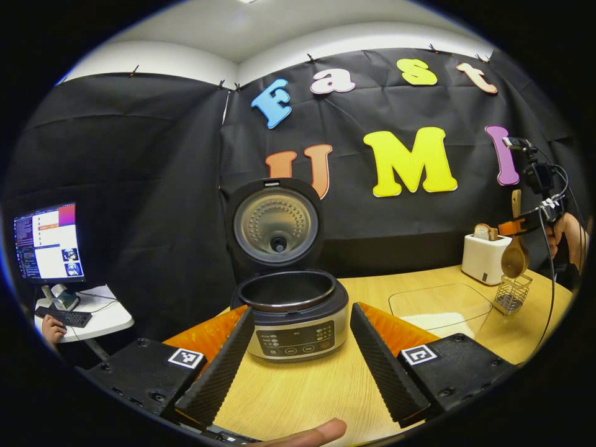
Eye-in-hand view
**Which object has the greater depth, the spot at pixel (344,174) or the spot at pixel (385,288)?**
spot at pixel (344,174)

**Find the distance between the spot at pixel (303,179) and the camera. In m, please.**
0.799

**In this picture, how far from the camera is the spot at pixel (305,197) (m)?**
0.405

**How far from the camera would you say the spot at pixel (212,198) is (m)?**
0.906

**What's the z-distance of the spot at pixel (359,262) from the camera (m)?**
0.716

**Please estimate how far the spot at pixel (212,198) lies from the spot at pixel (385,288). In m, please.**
0.876

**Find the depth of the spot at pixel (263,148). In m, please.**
0.896

